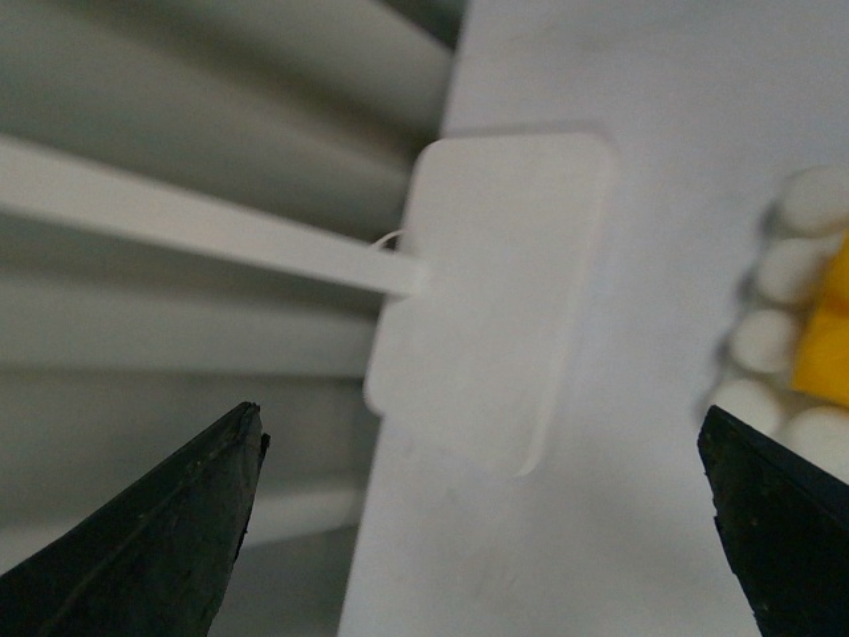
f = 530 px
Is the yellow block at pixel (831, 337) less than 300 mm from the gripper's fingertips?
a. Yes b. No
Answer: a
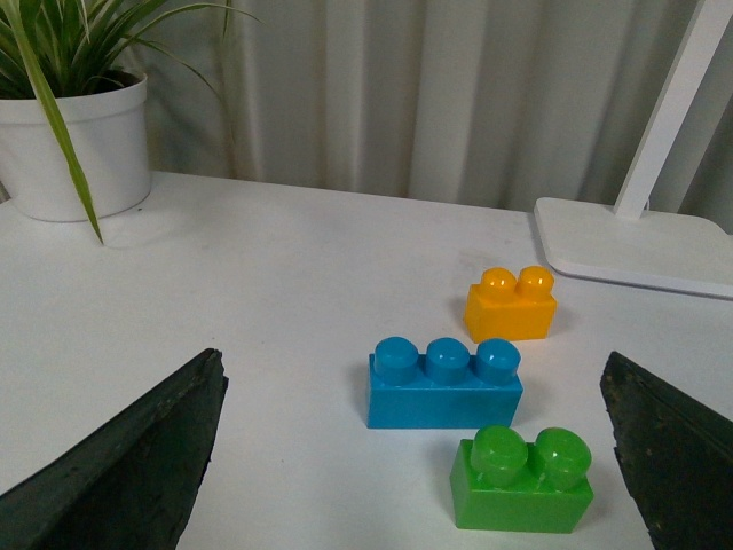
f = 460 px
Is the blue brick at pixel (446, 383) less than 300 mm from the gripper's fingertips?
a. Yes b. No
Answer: a
